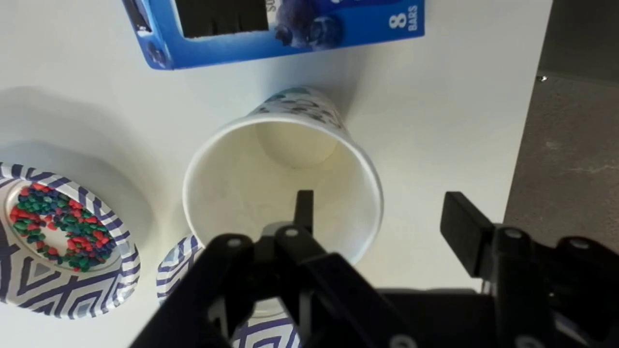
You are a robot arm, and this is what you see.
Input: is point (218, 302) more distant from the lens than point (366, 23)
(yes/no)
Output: No
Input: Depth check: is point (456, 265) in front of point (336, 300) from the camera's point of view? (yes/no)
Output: No
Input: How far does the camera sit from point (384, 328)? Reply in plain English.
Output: The camera sees point (384, 328) at a depth of 2.8 inches.
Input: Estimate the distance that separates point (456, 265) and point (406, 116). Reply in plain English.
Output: The Euclidean distance from point (456, 265) to point (406, 116) measures 5.9 inches.
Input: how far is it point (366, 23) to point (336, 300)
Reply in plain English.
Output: Measured point to point, point (366, 23) and point (336, 300) are 6.1 inches apart.
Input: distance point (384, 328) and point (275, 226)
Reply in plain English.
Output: The distance separating point (384, 328) and point (275, 226) is roughly 2.8 inches.
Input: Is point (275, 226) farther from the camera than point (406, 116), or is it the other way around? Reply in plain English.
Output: When point (275, 226) and point (406, 116) are compared by camera distance, the farther is point (406, 116).
